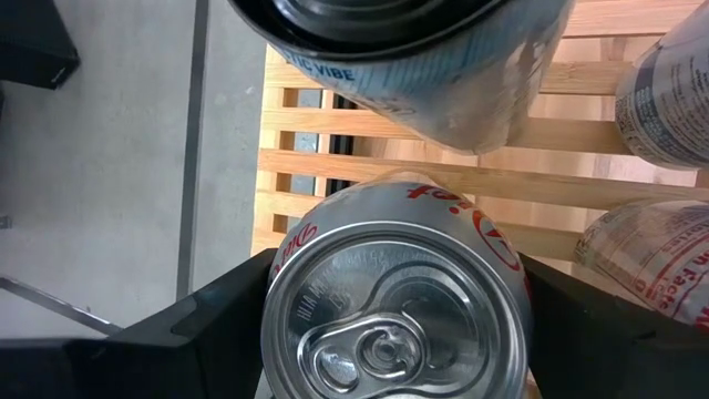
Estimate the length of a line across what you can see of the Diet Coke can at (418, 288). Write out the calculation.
True span ≈ 5.6 cm
Edges: (269, 289), (526, 288)
Apparent span = √((526 − 269)² + (289 − 288)²) = 257 px
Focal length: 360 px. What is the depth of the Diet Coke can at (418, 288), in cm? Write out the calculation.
Distance from the camera = focal length × true span / apparent span = 360 × 5.6 / 257 = 7.8 cm
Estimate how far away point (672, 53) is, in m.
0.111
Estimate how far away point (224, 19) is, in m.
1.414
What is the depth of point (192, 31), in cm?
147.6
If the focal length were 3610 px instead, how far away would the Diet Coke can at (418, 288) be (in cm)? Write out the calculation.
Distance from the camera = focal length × true span / apparent span = 3610 × 5.6 / 257 = 78.7 cm
